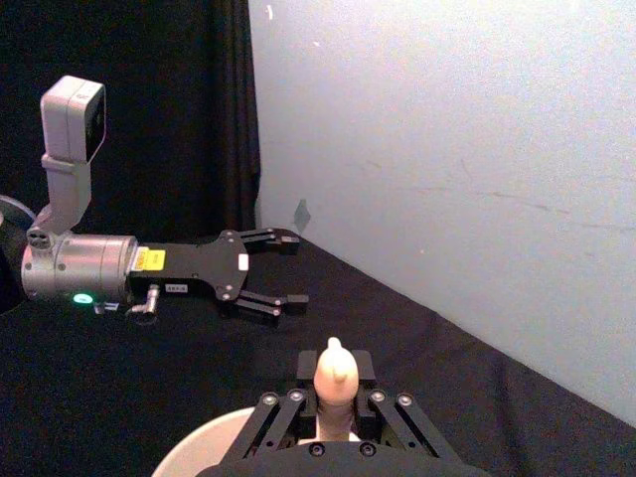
Prompt: distance from camera to the spot at pixel [378, 249]? Report lengths in mm.
Response: 628mm.

Prompt: How far back from the lens is the spot at pixel [61, 211]? Report lengths in mm.
Response: 275mm.

Prompt: how about the spot at pixel [193, 114], is it farther than 660mm from the camera
Reply YES or NO.
Response: YES.

